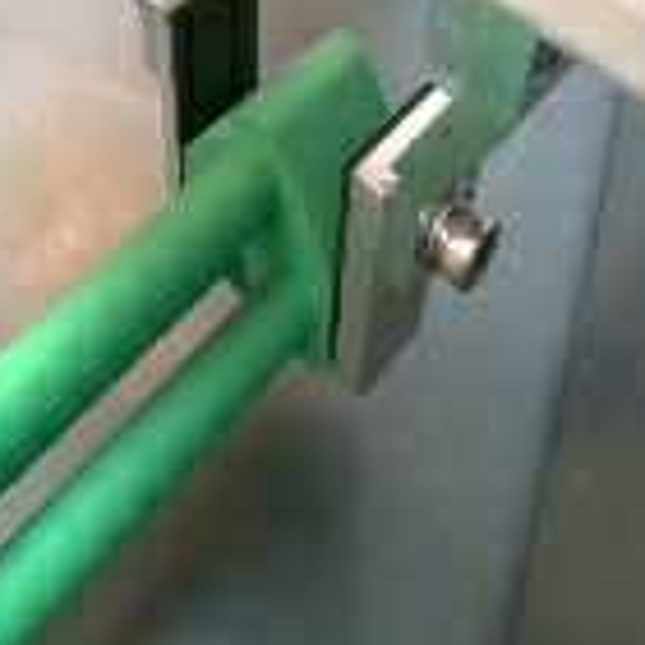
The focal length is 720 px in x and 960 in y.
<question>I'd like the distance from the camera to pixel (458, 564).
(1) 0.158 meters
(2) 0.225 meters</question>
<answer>(1) 0.158 meters</answer>
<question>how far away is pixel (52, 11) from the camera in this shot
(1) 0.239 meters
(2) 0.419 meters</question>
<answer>(1) 0.239 meters</answer>
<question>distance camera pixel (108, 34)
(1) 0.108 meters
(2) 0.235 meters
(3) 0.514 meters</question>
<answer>(2) 0.235 meters</answer>
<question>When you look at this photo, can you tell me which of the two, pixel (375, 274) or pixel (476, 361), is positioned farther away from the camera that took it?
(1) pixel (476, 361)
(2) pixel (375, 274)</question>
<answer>(1) pixel (476, 361)</answer>
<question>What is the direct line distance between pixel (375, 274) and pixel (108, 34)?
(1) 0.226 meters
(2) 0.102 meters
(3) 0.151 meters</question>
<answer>(3) 0.151 meters</answer>
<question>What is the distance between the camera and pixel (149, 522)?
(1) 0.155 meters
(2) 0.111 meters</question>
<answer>(1) 0.155 meters</answer>
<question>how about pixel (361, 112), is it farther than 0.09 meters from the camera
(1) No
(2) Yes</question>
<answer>(2) Yes</answer>
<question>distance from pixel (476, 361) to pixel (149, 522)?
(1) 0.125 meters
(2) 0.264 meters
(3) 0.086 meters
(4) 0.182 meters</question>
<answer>(3) 0.086 meters</answer>
